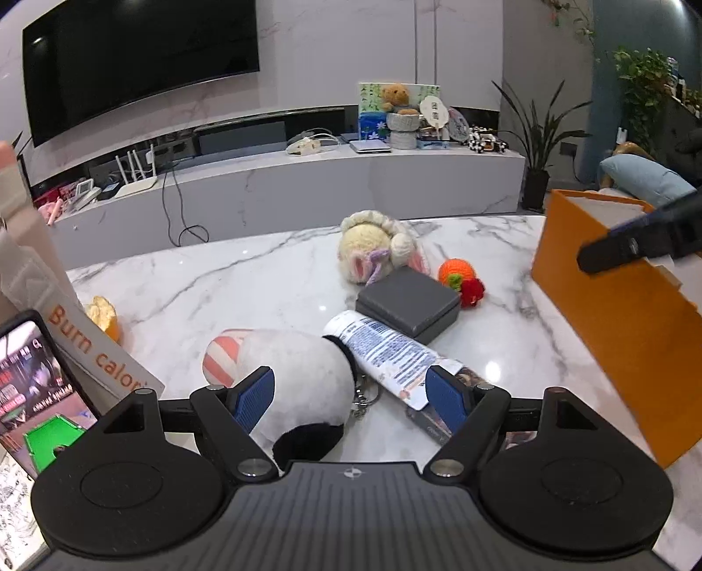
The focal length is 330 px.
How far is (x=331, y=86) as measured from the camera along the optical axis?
1.232m

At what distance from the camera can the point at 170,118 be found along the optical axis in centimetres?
114.4

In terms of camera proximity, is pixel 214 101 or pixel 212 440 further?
pixel 214 101

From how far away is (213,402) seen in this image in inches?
3.48

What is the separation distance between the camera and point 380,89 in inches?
49.08

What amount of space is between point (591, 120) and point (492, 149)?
97.7 cm

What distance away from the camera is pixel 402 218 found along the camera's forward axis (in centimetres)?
141.1

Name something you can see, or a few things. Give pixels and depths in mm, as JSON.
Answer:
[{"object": "flat box", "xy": [408, 303], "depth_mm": 290}]

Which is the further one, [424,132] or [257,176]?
[424,132]

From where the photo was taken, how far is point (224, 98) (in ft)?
3.809

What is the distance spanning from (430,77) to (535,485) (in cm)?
164.1

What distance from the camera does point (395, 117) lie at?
4.031ft

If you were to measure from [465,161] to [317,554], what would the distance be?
4.890ft

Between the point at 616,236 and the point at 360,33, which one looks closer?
the point at 616,236

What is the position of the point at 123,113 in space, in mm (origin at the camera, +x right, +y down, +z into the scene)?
(-1036, -821, 1046)

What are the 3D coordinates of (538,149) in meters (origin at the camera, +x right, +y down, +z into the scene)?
(0.957, -0.746, 1.370)

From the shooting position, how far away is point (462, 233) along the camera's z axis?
46.9 centimetres

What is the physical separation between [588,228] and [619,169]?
70.8 cm
